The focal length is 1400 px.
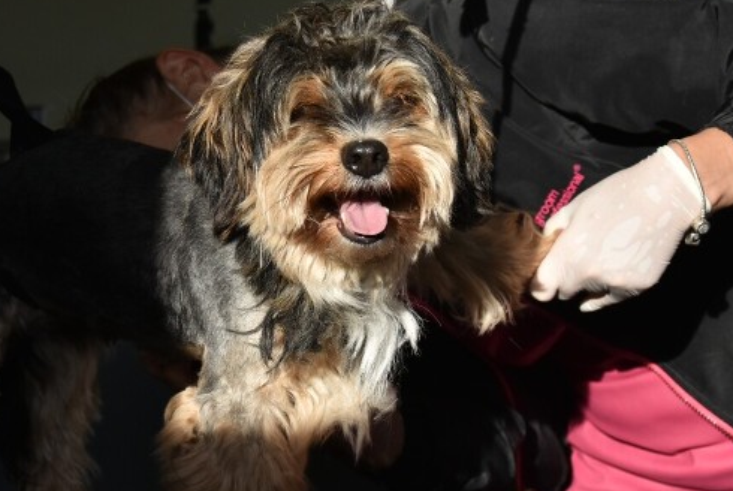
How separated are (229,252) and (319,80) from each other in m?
0.29

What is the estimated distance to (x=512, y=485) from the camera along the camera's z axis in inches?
111

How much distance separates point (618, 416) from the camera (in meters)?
2.64

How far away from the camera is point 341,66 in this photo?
6.09ft

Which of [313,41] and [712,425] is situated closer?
[313,41]

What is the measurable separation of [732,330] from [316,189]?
37.5 inches

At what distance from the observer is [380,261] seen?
1.90m

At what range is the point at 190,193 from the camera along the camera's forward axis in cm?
207

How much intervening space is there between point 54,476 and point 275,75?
95 cm

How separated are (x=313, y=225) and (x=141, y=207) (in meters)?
0.40

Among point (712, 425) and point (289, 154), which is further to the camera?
point (712, 425)

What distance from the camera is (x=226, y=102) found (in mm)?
1912

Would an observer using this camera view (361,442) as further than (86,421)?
No

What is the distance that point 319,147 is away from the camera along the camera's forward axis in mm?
1796

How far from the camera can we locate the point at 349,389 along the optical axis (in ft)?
6.46

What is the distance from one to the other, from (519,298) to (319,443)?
0.37 m

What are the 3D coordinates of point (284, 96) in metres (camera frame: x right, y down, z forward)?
(-0.11, -0.20, 1.84)

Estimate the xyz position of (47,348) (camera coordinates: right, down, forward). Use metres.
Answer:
(-0.57, 0.18, 2.47)

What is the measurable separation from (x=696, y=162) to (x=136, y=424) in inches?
84.6

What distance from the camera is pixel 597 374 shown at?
2.63 metres

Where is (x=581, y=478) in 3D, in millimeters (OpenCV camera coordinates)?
(436, 474, 2876)
